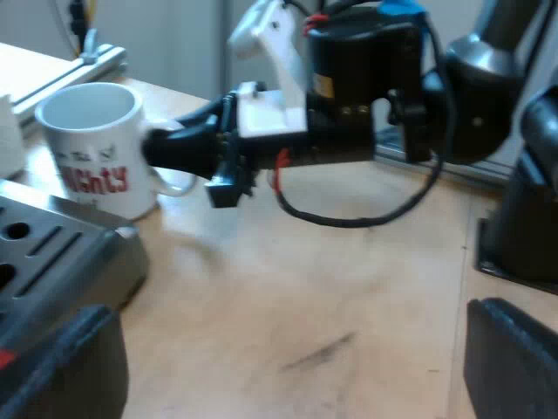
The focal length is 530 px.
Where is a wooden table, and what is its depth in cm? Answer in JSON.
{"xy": [332, 288], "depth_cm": 43.5}
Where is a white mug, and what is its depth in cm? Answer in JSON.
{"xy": [91, 144], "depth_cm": 39.9}
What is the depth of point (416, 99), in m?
0.362
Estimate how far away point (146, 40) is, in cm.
144.6
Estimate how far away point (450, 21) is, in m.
1.112
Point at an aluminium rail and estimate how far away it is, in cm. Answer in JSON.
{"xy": [83, 66], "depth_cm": 63.0}
